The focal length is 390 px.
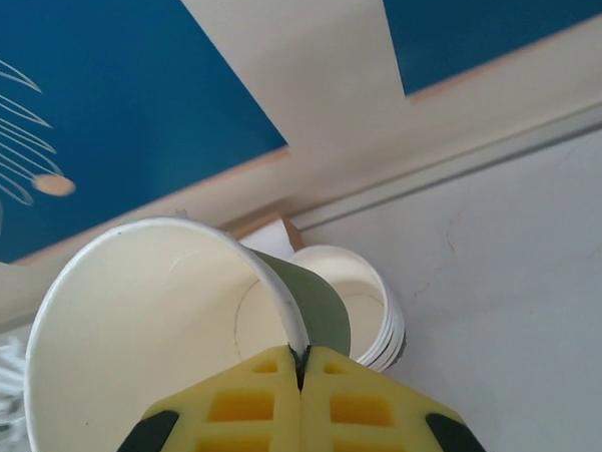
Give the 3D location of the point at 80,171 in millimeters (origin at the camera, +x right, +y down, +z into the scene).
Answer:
(-219, -54, 386)

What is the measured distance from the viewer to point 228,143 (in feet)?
1.284

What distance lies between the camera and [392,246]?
463mm

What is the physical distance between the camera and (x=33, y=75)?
0.285 meters

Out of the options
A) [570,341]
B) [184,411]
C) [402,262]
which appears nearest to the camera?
[184,411]

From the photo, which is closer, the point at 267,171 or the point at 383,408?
the point at 383,408

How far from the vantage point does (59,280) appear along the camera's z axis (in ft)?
0.369

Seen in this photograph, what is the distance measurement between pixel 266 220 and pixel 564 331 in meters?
0.331

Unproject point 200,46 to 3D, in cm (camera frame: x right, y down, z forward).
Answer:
(-7.5, -13.4, 29.1)

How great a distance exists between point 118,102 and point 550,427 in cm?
46.6

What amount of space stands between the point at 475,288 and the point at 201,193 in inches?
12.54

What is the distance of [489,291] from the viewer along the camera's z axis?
40.8 centimetres

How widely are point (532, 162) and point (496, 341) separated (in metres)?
0.202

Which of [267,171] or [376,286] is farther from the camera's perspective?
[267,171]

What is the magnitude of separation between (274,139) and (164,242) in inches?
11.50

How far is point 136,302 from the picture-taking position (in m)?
0.137

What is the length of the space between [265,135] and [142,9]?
16.0 cm

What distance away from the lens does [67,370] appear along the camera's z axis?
119mm

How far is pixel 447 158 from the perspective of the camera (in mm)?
487

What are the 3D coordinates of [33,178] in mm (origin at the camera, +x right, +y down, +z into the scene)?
(-264, -47, 382)

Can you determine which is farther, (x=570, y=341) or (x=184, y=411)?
(x=570, y=341)

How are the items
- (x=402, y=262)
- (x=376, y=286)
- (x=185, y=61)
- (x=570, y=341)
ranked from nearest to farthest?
1. (x=376, y=286)
2. (x=185, y=61)
3. (x=570, y=341)
4. (x=402, y=262)

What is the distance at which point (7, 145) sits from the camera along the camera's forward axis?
338mm
